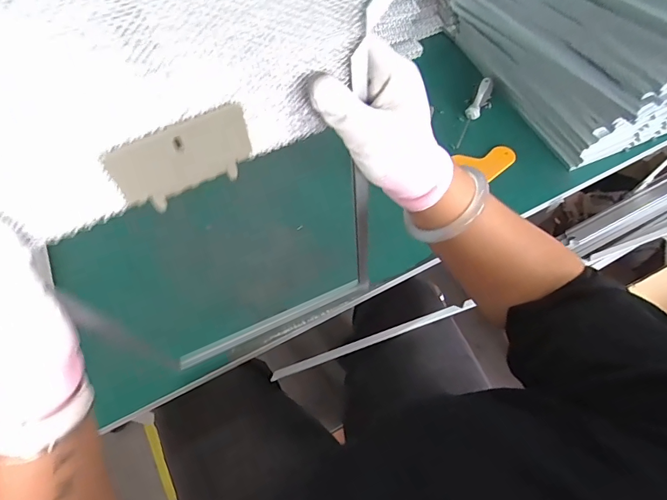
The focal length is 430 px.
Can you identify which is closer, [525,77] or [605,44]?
[605,44]

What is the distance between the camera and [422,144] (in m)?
0.31

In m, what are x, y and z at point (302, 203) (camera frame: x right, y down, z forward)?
(-0.051, -0.074, 0.686)

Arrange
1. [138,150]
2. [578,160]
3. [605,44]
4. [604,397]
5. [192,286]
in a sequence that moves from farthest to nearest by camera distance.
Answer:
[192,286]
[578,160]
[605,44]
[604,397]
[138,150]

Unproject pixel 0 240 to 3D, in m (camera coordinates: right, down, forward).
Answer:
(-0.179, -0.005, 0.224)

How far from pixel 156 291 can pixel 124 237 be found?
0.11m

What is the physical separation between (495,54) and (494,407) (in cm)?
60.3

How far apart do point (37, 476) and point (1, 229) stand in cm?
16.9

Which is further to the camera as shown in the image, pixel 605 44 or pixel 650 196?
pixel 650 196

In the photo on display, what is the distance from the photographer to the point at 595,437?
24.7 centimetres

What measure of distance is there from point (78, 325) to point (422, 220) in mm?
594

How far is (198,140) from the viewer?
25.7cm

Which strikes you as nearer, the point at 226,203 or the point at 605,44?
the point at 605,44

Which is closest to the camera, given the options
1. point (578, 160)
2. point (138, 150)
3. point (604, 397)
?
point (138, 150)

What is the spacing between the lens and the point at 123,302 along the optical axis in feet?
2.32

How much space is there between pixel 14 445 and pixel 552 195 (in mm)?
772

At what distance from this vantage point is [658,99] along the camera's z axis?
0.55 metres

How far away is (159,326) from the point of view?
0.72 metres

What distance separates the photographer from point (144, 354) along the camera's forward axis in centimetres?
71.0

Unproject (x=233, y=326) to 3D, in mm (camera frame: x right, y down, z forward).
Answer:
(-175, 133, 735)

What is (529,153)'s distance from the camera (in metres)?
0.73

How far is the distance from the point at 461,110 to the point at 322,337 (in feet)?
2.64

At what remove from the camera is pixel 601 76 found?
57.5cm
